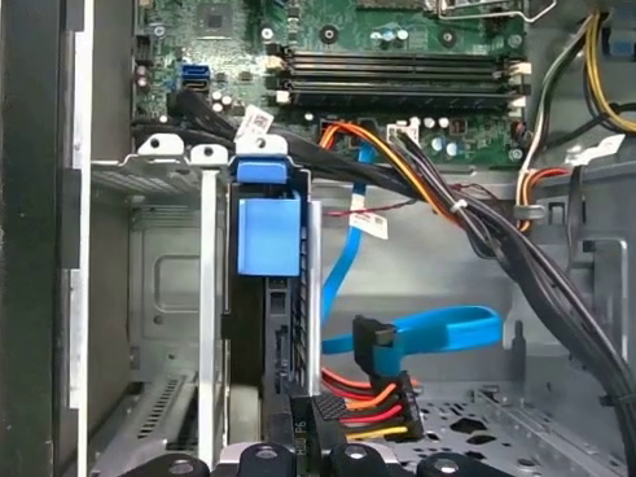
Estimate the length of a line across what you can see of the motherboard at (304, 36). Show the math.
Actual size ≈ 24.3 cm
Endpoints: (135, 36), (525, 36)
Size in the image = 525 - 135 = 390 px
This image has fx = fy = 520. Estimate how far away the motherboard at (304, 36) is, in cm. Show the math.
Depth = focal length · actual size / size in the image = 520 · 24.3 / 390 = 32.4 cm
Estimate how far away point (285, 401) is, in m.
0.18
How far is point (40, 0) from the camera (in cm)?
15.8
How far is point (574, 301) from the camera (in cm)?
22.7
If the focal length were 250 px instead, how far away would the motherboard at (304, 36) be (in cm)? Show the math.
Depth = focal length · actual size / size in the image = 250 · 24.3 / 390 = 15.6 cm
